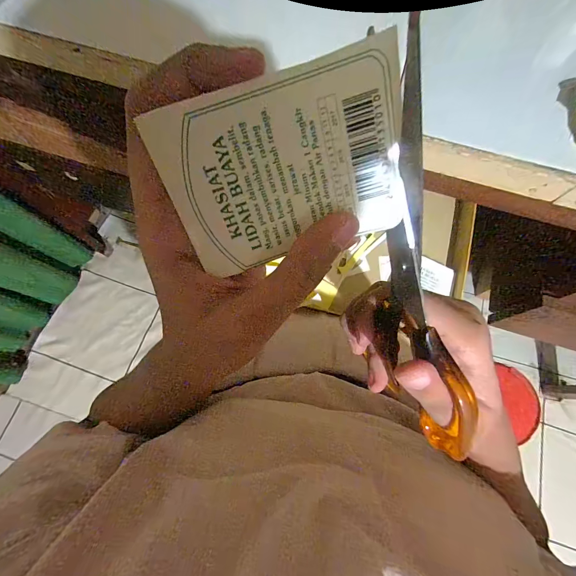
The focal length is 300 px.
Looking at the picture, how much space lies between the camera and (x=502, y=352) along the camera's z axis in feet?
3.390

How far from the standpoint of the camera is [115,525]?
0.442ft

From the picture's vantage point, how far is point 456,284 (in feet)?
1.213

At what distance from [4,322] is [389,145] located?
1111mm

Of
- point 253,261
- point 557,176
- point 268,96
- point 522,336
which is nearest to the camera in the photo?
point 268,96

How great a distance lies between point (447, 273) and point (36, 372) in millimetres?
1165

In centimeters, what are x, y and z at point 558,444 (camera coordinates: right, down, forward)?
(83.6, 48.2, 91.4)

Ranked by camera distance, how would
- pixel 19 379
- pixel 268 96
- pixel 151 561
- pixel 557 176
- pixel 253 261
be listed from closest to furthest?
pixel 268 96 → pixel 253 261 → pixel 151 561 → pixel 557 176 → pixel 19 379

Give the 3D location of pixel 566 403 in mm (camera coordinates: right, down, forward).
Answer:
(852, 353, 904)

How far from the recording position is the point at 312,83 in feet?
0.295

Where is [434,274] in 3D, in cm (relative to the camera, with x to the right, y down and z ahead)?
(18.6, -1.7, 37.5)

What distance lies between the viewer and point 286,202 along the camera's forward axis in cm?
10.8

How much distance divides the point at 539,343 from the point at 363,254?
3.040 ft

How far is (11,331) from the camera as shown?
2.784 ft

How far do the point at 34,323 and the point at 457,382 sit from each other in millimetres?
1147

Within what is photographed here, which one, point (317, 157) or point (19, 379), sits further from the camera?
point (19, 379)

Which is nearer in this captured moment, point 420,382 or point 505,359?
point 420,382

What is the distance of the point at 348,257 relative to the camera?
0.376 metres

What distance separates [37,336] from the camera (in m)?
0.914

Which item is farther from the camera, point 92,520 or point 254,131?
point 92,520

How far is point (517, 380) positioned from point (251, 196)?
26.90 inches

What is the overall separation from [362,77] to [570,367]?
1145 millimetres

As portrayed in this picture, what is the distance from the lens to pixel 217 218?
10.5 centimetres
